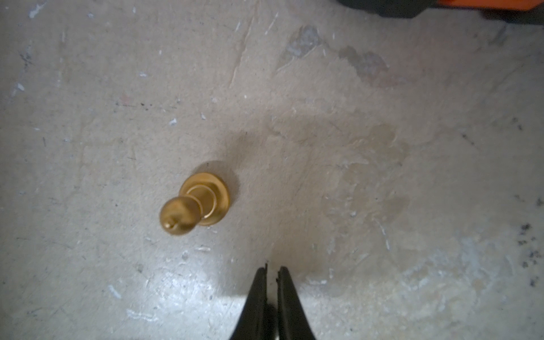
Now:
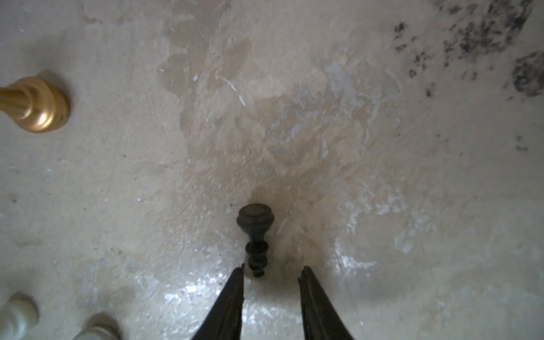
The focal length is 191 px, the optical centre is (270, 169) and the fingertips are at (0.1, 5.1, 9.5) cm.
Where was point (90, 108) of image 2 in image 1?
[248, 208]
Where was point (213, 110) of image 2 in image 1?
[360, 245]
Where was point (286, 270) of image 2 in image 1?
out of view
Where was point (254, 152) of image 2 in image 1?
[385, 291]
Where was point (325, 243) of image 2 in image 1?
out of view
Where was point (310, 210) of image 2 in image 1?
out of view
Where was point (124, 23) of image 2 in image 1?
[305, 145]
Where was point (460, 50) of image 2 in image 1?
out of view
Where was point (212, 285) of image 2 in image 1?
out of view
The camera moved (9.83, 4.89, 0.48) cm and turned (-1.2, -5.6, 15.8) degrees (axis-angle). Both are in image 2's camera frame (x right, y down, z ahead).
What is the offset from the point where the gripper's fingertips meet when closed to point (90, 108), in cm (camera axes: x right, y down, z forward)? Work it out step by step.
Same point in image 1: (248, 208)
Lens distortion: small
Without the rotation = (248, 208) rotated by (1.2, 5.6, -15.8) degrees = (277, 206)
Disparity in x = 277 - 90 = 187 px
Pixels from centre = 277 - 270 = 7 px
Depth = (focal length · move right - pixels from centre · move ahead) / disparity = (191 · 9.83 - 7 · 0.48) / 187 = (1877.53 - 3.36) / 187 = 1874.17 / 187 = 10.0 cm
Right of the camera ≈ -9.4 cm
Down from the camera ≈ -3.0 cm
From the fingertips = (right, down, depth) - fingertips = (-9.4, -3.0, 10.0) - (0.1, 5.1, 9.5) = (-9.5, -8.1, 0.5) cm
Between the fingers? no
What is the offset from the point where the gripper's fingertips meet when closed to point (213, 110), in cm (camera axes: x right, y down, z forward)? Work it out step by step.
Same point in image 1: (360, 245)
Lens distortion: small
Without the rotation = (360, 245) rotated by (1.2, 5.6, -15.8) degrees = (401, 213)
Disparity in x = 401 - 213 = 188 px
Pixels from centre = 401 - 270 = 131 px
Depth = (focal length · move right - pixels from centre · move ahead) / disparity = (191 · 9.83 - 131 · 0.48) / 188 = (1877.53 - 62.88) / 188 = 1814.65 / 188 = 9.7 cm
Right of the camera ≈ -2.9 cm
Down from the camera ≈ -2.8 cm
From the fingertips = (right, down, depth) - fingertips = (-2.9, -2.8, 9.7) - (0.1, 5.1, 9.5) = (-3.0, -7.9, 0.2) cm
Between the fingers? no
